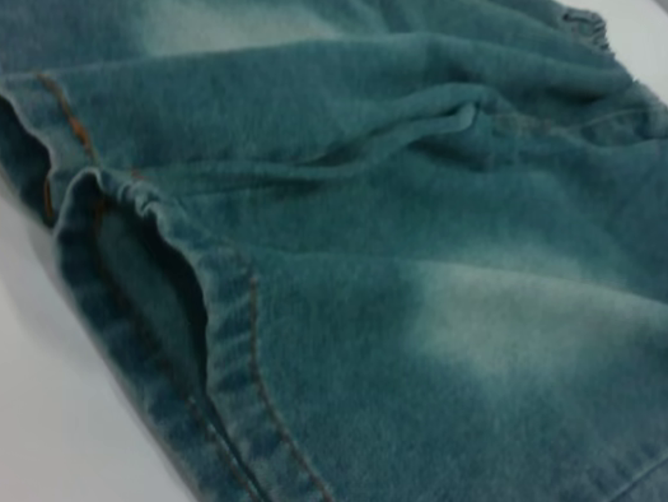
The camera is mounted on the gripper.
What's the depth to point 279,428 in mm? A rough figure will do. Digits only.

206

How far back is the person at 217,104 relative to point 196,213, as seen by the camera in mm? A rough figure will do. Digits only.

not in frame

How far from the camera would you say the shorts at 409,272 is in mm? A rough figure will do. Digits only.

277

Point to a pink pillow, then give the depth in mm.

pink pillow not visible

